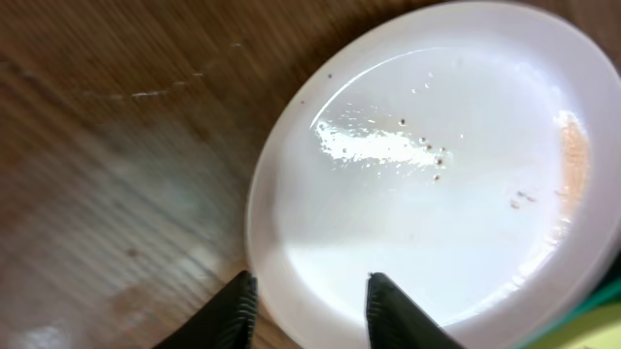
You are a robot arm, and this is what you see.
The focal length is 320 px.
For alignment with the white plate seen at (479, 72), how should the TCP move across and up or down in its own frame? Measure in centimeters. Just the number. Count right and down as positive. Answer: (7.8, -5.2)
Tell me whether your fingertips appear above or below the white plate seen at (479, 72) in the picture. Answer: below
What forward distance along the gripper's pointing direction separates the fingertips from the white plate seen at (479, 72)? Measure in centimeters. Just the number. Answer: 7.9
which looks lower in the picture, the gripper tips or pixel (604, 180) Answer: the gripper tips
